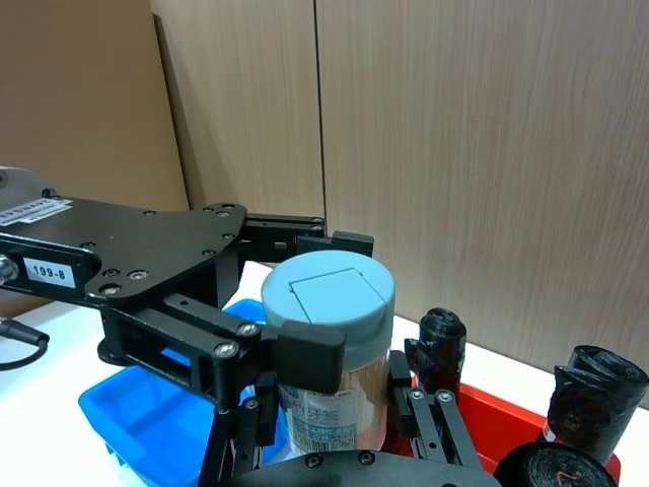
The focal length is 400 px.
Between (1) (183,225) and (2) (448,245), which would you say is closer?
(1) (183,225)

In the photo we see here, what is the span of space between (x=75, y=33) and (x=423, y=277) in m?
0.699

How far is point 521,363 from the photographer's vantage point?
0.522 metres

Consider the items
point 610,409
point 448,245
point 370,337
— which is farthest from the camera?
point 448,245

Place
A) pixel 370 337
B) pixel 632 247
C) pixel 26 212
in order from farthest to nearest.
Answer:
pixel 632 247 > pixel 26 212 > pixel 370 337

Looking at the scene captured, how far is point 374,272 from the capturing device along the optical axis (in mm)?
137

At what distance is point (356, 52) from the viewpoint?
1.734ft

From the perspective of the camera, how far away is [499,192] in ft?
1.539

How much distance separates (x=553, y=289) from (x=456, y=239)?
0.126 metres

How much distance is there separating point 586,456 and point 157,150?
839 mm

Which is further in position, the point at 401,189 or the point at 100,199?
the point at 100,199

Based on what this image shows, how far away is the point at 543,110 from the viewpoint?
0.414 metres

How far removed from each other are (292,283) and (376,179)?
0.463m

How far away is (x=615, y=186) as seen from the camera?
0.394 meters

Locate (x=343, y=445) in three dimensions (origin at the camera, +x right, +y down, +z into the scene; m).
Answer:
(0.007, 0.071, 0.139)

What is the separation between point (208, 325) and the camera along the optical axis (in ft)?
0.370

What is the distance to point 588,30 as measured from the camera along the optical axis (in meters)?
0.370

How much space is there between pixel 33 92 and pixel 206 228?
2.253 feet

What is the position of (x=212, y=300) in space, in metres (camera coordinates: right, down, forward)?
(-0.040, 0.021, 0.145)

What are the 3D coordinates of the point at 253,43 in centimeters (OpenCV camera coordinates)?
(-11.2, -32.1, 63.4)

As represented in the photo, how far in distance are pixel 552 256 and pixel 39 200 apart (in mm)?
479

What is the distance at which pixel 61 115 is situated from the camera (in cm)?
68.1

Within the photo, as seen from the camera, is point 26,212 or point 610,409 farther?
point 610,409
